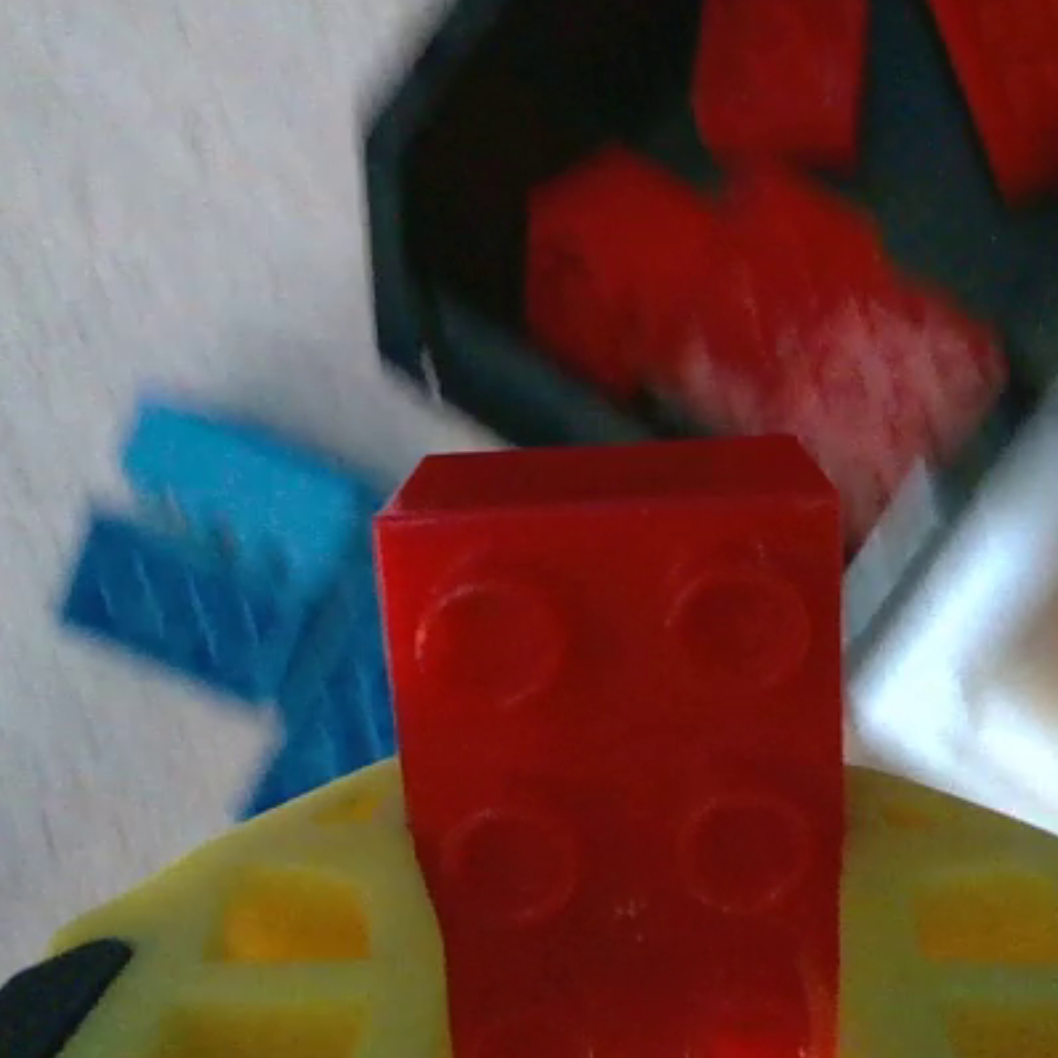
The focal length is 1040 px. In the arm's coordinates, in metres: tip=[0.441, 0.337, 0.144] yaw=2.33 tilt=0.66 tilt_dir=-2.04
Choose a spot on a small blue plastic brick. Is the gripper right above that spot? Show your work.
Small blue plastic brick: at (163, 599)
Where the gripper would land: (646, 822)
Error right in the picture ≈ -0.144 m
Error up in the picture ≈ 0.020 m
Picture right, in the arm's axes = (cos(yaw), sin(yaw)) = (cos(2.33), sin(2.33)) = (-0.688, 0.725)
Picture up, in the arm's axes = (-sin(yaw), cos(yaw)) = (-0.725, -0.688)
Move = error right · picture right + error up · picture up = -0.144 · (-0.688, 0.725) + 0.020 · (-0.725, -0.688) = (0.085, -0.118) m
New position = tip + move = (0.441, 0.337) + (0.085, -0.118) = (0.526, 0.219) m
Distance to move = √(0.085² + (-0.118)²) = 0.145 m
Lined up (within 0.02 m)? 0.145 ≥ 0.02, so no
